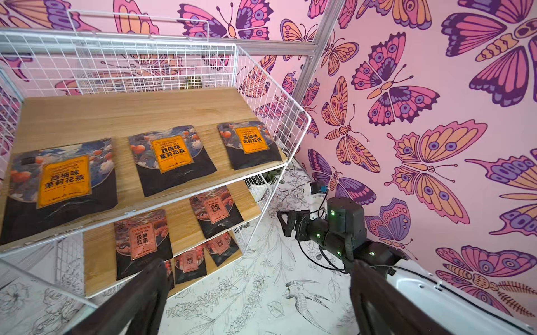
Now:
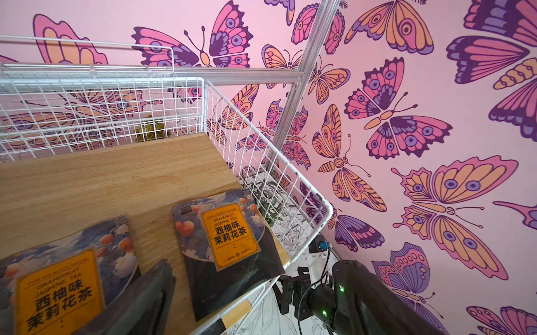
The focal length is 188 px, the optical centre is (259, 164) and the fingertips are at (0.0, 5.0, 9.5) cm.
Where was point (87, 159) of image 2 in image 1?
[159, 95]
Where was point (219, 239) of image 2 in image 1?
[245, 141]
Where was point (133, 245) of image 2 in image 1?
[199, 137]
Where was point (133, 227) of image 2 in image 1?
[197, 130]
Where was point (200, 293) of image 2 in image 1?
[235, 161]
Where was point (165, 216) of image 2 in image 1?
[214, 129]
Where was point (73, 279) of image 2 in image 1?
[174, 144]
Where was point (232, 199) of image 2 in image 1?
[253, 124]
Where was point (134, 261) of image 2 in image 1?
[200, 144]
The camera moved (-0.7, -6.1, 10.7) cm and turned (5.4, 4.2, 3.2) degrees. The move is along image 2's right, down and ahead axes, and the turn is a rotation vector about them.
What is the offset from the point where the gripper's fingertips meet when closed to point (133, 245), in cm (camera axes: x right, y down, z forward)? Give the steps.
In image 1: (199, 137)
Lens distortion: small, but non-square pixels can throw off triangulation
Depth ≈ 14.0 cm
Right of the camera ≈ -9.4 cm
Down from the camera ≈ 5.7 cm
From the fingertips = (right, down, depth) - fingertips = (-9.4, 5.7, 14.0) - (0.0, 5.0, 9.5) = (-9.4, 0.7, 4.5) cm
Between the fingers? no
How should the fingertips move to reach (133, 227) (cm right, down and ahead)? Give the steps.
In image 1: (197, 130)
Lens distortion: small, but non-square pixels can throw off triangulation
Depth ≈ 14.8 cm
Right of the camera ≈ -9.9 cm
Down from the camera ≈ 4.7 cm
From the fingertips = (right, down, depth) - fingertips = (-9.9, 4.7, 14.8) - (0.0, 5.0, 9.5) = (-9.9, -0.3, 5.3) cm
Between the fingers? no
